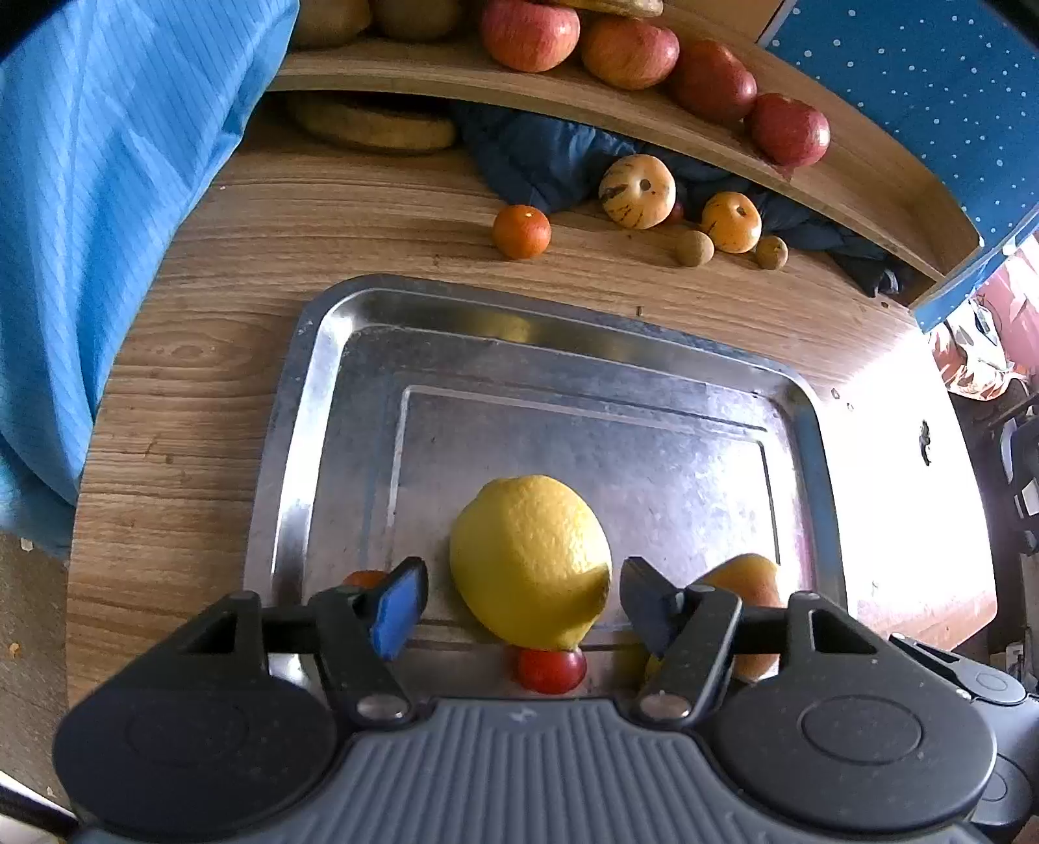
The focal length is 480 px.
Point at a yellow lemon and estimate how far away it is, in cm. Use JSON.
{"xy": [530, 558], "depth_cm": 14.2}
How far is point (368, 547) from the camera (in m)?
0.179
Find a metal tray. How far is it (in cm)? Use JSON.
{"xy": [304, 403], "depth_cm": 18.0}
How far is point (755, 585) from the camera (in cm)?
14.6
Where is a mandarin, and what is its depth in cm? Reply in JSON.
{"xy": [521, 231], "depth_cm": 23.8}
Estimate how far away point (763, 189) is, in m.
0.305
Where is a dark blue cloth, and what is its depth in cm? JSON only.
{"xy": [538, 155], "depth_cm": 25.5}
